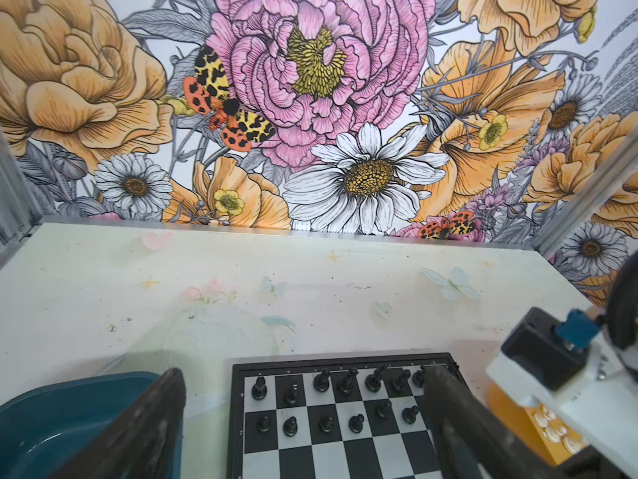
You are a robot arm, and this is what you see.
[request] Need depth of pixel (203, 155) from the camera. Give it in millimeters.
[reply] Roughly 471 millimeters
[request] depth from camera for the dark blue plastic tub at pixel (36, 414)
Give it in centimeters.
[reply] Roughly 24.2 centimeters
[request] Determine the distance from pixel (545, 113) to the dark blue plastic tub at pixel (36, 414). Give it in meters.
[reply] Roughly 0.856 meters
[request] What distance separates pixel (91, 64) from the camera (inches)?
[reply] Roughly 14.3 inches
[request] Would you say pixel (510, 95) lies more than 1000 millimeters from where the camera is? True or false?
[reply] False
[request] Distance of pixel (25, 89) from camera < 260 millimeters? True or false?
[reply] False
